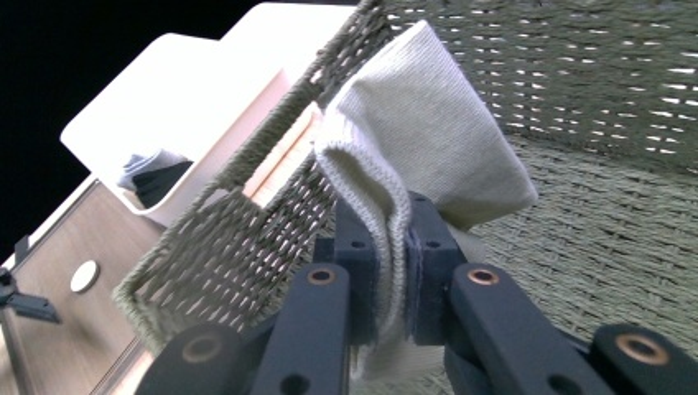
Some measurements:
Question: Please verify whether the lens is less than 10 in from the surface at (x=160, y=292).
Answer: yes

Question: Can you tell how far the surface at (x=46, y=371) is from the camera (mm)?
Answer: Depth: 347 mm.

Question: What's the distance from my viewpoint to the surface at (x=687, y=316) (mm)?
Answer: The camera is 183 mm from the surface at (x=687, y=316).

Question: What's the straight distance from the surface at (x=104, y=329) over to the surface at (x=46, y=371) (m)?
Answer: Straight line: 0.07 m.

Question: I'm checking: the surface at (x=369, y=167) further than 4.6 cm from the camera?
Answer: yes

